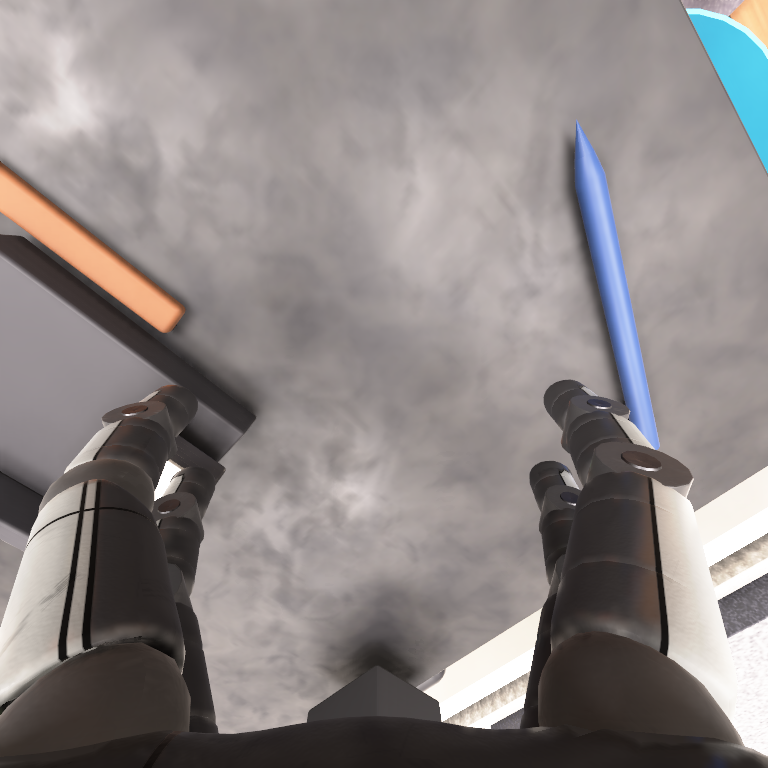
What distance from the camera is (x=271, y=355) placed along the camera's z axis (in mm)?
182

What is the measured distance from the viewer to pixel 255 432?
0.651 ft

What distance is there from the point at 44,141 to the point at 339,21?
0.455 feet

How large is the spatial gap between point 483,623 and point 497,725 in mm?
646

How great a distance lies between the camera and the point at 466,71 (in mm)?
140

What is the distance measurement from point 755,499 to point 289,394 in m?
0.752

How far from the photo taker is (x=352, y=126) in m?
0.146

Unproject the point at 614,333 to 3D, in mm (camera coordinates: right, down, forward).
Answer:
(121, -27, 173)

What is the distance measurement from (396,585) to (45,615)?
0.244 metres

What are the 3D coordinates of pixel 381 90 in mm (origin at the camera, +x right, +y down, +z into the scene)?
(-1, -127, 142)

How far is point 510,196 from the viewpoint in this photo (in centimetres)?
15.7

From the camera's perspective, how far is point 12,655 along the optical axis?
3.7 centimetres

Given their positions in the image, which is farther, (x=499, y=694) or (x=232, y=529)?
(x=499, y=694)

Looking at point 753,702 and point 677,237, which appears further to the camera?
point 753,702

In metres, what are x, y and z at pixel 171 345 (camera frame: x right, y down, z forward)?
(-0.115, -0.021, 0.179)

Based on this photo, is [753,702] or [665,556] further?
[753,702]

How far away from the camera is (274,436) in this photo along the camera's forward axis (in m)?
0.200

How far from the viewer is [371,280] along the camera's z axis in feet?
0.555

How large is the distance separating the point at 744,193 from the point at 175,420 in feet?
0.881

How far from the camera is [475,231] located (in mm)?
162

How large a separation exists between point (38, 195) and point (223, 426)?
0.131 metres

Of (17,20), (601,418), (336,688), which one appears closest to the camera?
(601,418)

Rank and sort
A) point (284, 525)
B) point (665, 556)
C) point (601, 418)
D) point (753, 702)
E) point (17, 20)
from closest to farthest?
point (665, 556) < point (601, 418) < point (17, 20) < point (284, 525) < point (753, 702)
